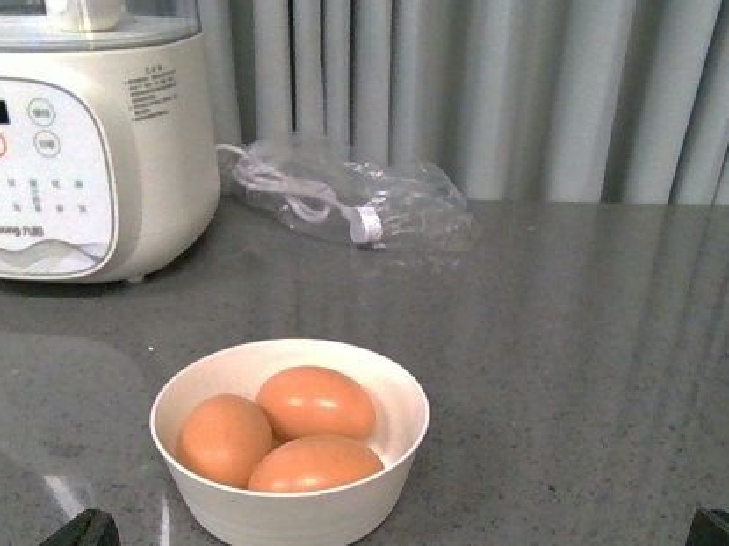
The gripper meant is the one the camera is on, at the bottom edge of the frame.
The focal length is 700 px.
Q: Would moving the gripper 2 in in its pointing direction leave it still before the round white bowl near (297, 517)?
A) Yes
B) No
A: A)
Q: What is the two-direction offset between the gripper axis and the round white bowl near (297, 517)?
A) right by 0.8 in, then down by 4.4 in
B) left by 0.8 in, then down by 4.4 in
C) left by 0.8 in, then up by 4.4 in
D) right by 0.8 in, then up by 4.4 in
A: B)
